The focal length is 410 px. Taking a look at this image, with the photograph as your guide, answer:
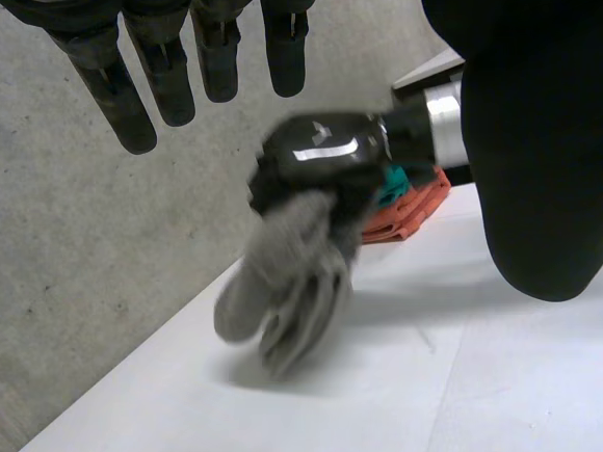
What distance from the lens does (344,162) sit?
1.084 ft

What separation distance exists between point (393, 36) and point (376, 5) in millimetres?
158

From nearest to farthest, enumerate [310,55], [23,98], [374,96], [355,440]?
[355,440] → [23,98] → [310,55] → [374,96]

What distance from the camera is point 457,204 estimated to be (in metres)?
0.682

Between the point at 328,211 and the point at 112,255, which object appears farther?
the point at 112,255

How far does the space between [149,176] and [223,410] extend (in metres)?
0.492

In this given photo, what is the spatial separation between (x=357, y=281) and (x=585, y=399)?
0.322m

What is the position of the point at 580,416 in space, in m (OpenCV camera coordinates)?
(0.187, 0.128, 0.271)

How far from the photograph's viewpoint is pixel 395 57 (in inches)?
71.28

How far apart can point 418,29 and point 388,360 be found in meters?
2.107

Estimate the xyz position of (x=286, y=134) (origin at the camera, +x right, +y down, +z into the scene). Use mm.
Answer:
(-13, -78, 351)

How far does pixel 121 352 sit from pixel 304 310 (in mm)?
458

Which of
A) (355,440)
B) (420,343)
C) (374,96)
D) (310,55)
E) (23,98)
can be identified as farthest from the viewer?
(374,96)

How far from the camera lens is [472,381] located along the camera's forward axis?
1.099 feet

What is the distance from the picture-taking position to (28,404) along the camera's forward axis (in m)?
0.563

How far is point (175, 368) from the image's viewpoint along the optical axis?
565 millimetres

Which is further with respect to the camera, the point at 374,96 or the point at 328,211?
the point at 374,96

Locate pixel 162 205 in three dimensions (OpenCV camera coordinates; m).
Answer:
(-0.267, -0.040, 0.783)

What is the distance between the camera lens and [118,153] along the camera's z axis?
72.8 cm

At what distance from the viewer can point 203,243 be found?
2.772 ft

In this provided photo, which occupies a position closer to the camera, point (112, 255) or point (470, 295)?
point (470, 295)

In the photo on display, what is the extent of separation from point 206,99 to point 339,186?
66.9cm

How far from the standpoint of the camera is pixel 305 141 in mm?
343
